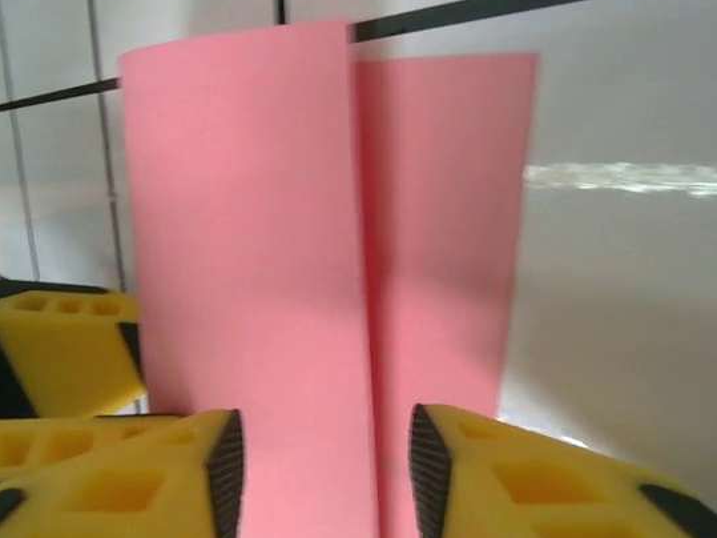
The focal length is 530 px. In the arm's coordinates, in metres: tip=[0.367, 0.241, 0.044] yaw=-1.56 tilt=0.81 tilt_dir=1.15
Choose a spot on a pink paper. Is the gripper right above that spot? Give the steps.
Pink paper: at (246, 220)
Going straight down, the gripper lands at: (425, 379)
Offset right in the picture ≈ -0.040 m
Offset up in the picture ≈ 0.033 m
Picture right, in the arm's axes = (cos(yaw), sin(yaw)) = (cos(-1.56), sin(-1.56)) = (0.011, -1.000)
Picture up, in the arm's axes = (-sin(yaw), cos(yaw)) = (1.000, 0.011)
Move = offset right · picture right + offset up · picture up = -0.040 · (0.011, -1.000) + 0.033 · (1.000, 0.011) = (0.033, 0.040) m
New position = tip + move = (0.367, 0.241) + (0.033, 0.040) = (0.400, 0.281) m
Distance to move = √(0.033² + 0.040²) = 0.052 m
Lined up (within 0.02 m)? 0.052 ≥ 0.02, so no
